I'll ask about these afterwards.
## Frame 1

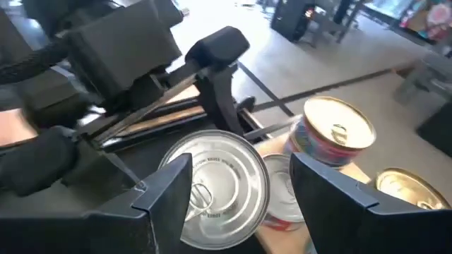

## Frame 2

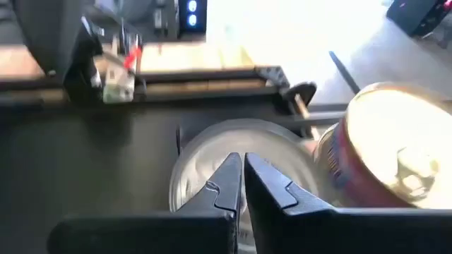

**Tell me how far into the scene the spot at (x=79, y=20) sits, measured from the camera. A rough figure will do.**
0.3 m

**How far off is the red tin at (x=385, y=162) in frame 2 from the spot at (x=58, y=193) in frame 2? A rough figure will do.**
0.4 m

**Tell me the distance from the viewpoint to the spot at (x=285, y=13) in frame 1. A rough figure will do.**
3.0 m

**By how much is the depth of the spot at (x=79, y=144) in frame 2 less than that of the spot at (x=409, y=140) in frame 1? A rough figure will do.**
1.7 m

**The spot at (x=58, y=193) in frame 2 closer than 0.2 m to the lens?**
no

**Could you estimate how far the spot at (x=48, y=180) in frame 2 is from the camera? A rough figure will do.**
0.3 m

